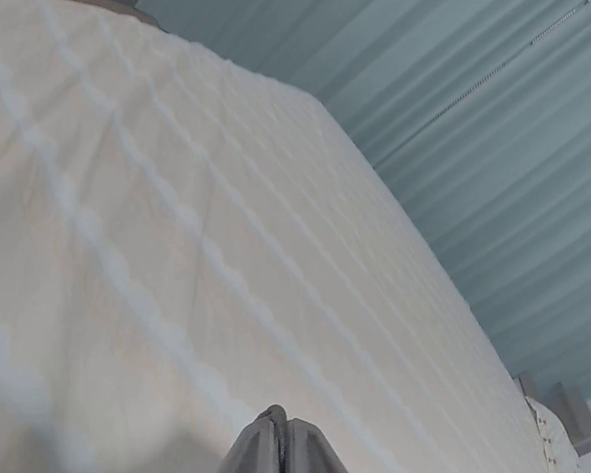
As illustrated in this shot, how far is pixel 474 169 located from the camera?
1231mm

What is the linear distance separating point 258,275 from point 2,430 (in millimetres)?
194

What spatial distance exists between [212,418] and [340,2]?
1.565 meters

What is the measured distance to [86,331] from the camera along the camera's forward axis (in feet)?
0.408

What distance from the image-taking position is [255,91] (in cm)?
57.8

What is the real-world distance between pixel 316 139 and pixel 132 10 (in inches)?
65.51

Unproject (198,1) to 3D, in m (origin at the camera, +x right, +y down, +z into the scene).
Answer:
(-0.485, -1.235, 1.440)

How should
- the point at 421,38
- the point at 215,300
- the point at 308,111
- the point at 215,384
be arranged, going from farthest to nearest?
the point at 421,38
the point at 308,111
the point at 215,300
the point at 215,384

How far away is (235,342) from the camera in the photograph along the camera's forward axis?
19.1 centimetres

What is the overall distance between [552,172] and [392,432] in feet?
4.479

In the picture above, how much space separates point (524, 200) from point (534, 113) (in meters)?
0.359

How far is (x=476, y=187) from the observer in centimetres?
124.5

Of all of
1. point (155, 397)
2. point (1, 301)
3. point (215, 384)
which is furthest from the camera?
point (215, 384)

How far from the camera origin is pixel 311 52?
1332 mm

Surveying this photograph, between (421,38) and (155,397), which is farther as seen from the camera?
(421,38)

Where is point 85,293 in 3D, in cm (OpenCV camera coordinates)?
(-10.0, 2.6, 13.5)

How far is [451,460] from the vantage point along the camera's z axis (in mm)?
316

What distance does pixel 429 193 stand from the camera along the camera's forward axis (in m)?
1.319

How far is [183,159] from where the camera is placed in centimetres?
26.5

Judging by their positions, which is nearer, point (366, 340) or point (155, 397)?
point (155, 397)

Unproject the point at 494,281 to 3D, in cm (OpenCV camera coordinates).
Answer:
(88.7, 18.7, 130.4)

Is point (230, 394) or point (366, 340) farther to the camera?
point (366, 340)

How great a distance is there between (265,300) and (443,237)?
50.71 inches
